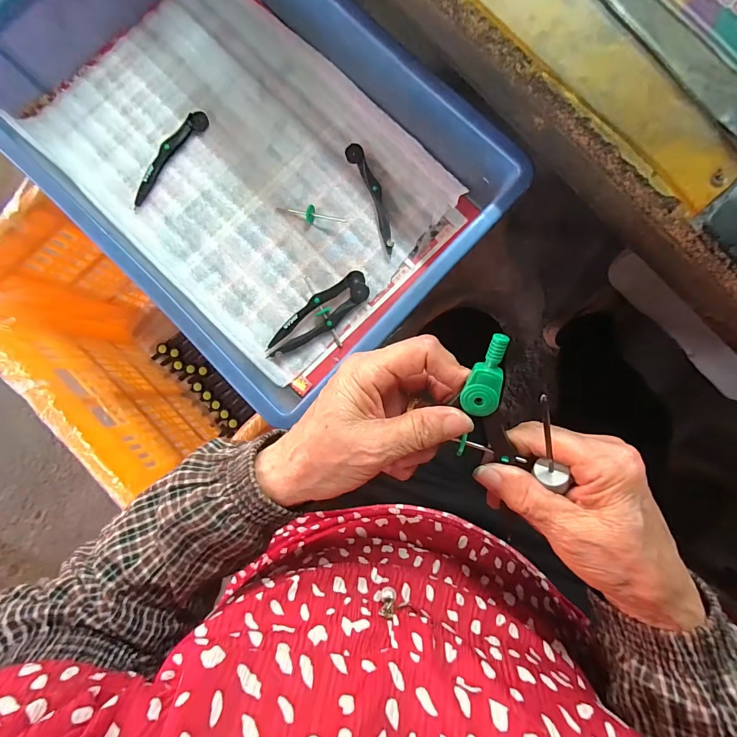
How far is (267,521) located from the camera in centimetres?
21.5

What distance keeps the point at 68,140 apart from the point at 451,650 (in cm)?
54.6

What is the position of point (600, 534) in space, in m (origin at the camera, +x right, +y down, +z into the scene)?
(0.116, 0.083, 0.184)

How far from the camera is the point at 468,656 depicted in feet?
0.64

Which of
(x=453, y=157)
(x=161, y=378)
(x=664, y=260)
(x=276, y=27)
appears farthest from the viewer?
(x=161, y=378)

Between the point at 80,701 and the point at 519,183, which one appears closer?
the point at 80,701

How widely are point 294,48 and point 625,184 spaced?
1.137 feet

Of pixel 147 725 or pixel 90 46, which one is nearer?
pixel 147 725

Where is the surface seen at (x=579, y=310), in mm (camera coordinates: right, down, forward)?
(465, -129, 814)

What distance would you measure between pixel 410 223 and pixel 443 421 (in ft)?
0.77

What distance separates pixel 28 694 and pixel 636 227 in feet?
1.46

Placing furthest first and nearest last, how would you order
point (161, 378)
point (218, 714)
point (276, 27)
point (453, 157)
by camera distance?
point (161, 378)
point (276, 27)
point (453, 157)
point (218, 714)

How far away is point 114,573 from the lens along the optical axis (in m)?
0.23

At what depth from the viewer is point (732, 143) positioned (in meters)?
0.22

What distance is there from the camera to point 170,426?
51.2 centimetres

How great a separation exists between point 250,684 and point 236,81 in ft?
1.61

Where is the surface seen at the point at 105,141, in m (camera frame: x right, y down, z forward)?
(-0.269, -0.232, 0.377)

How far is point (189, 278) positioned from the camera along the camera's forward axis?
35.9 cm

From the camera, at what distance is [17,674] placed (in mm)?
191

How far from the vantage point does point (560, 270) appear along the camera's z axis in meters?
0.83

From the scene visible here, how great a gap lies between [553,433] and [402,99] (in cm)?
32.5

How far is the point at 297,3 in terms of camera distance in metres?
0.34
